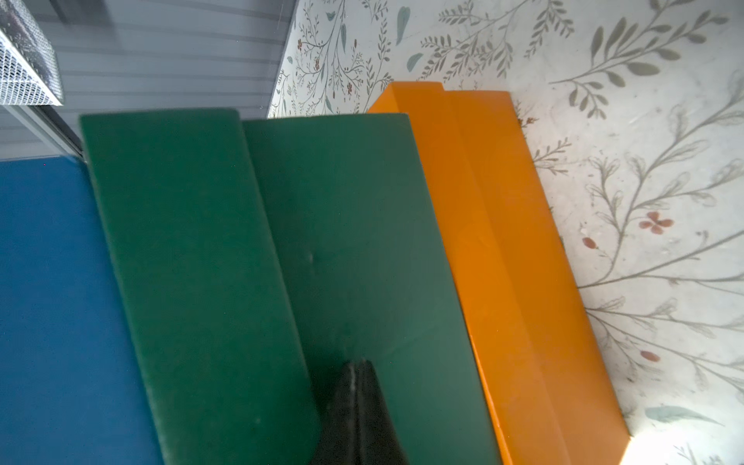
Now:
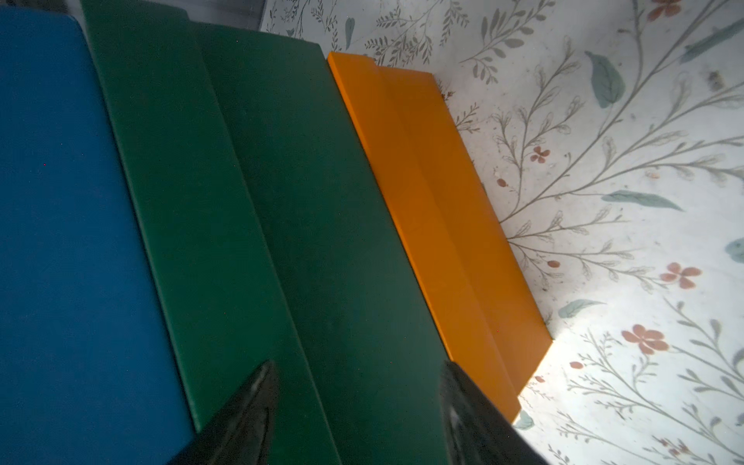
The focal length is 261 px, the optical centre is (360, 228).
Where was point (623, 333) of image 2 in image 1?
out of view
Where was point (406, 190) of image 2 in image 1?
[477, 268]
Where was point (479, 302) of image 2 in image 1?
[553, 405]
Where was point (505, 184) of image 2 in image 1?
[594, 245]
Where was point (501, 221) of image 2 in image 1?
[580, 287]
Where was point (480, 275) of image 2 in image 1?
[554, 366]
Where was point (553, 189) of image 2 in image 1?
[669, 270]
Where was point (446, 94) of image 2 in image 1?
[525, 120]
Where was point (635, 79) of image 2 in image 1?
out of view
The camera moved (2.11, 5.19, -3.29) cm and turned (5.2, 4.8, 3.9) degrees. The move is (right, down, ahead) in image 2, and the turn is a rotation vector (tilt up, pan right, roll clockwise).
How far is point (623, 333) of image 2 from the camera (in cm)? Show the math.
Same point in image 1: out of view, so can't triangulate
Estimated depth ≈ 18.1 cm
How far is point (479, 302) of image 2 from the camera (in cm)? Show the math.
Same point in image 1: (553, 405)
Lens distortion: small, but non-square pixels can throw off triangulation
Estimated depth ≈ 18.1 cm
